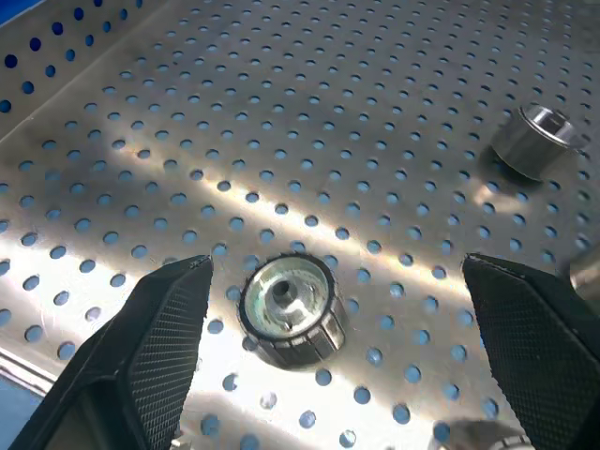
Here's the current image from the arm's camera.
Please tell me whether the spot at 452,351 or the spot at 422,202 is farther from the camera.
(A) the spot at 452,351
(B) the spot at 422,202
(B)
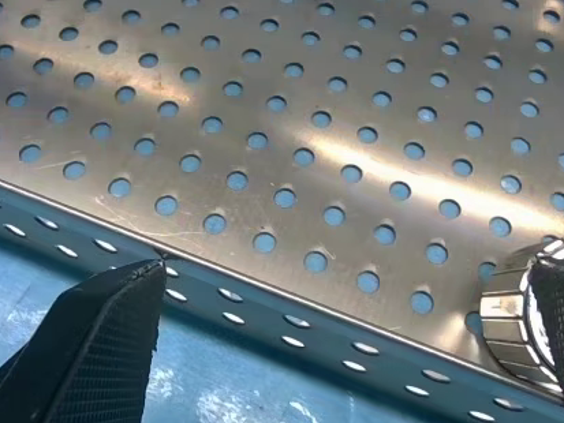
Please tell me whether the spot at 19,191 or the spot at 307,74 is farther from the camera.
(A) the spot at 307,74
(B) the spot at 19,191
(A)
